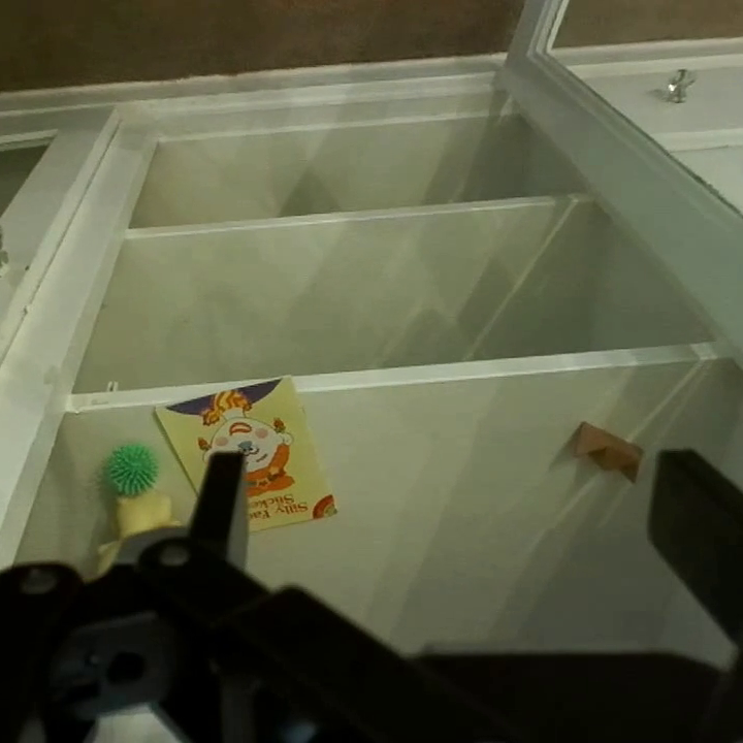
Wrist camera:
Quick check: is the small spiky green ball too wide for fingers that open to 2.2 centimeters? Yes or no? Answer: Yes
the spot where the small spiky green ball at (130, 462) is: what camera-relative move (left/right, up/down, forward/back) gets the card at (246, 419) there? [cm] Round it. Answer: Left: 9 centimeters, down: 3 centimeters, forward: 0 centimeters
